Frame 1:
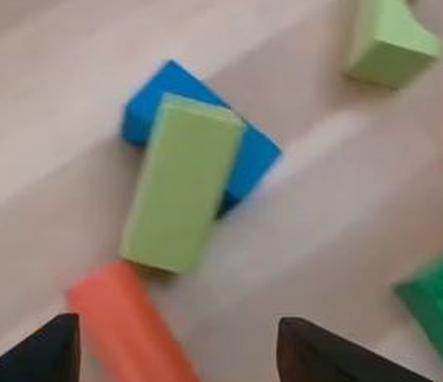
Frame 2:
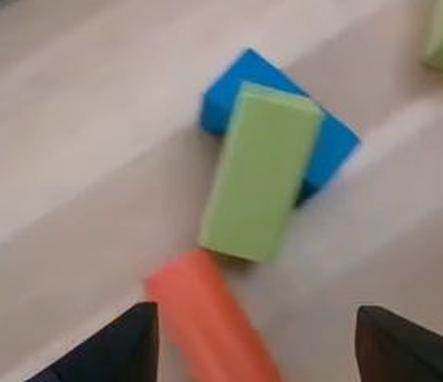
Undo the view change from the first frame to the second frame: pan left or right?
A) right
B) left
A
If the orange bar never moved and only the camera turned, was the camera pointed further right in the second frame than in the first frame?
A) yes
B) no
B
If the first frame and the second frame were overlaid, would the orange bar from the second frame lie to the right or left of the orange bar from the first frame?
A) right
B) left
A
